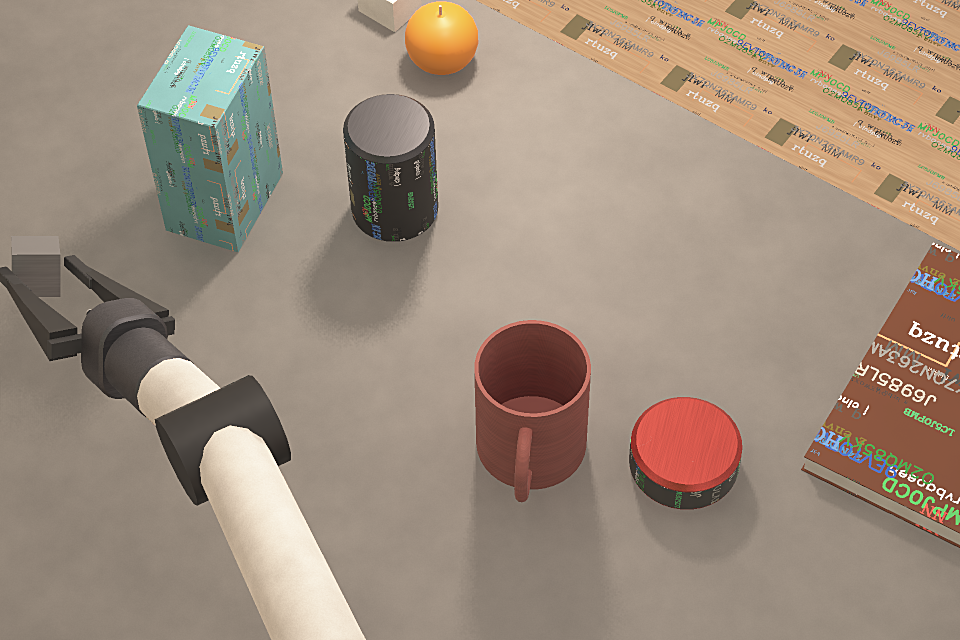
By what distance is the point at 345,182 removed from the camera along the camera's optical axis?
1691 mm

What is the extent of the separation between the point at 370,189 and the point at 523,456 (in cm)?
29.2

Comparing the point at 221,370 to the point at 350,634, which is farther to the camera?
the point at 221,370

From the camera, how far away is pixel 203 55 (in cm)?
156.2

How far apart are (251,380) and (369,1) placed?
0.700 metres

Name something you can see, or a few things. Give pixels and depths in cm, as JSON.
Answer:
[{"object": "can", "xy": [391, 167], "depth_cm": 156.9}]

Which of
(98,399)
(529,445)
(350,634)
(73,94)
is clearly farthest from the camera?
(73,94)

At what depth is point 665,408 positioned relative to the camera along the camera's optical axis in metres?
1.512

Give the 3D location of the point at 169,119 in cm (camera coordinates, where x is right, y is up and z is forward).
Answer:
(-24.2, 15.6, 153.2)

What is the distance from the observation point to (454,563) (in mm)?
1476

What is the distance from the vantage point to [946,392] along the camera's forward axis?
1535mm

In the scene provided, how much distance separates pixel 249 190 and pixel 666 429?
0.406 meters

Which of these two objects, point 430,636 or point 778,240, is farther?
point 778,240

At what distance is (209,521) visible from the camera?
4.920 feet

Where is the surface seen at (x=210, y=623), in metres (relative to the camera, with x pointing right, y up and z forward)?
(-0.199, -0.224, 1.450)

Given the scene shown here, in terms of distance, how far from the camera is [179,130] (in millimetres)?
1538

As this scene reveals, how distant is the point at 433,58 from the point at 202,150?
267 mm

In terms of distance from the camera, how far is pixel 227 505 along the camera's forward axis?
1096 millimetres
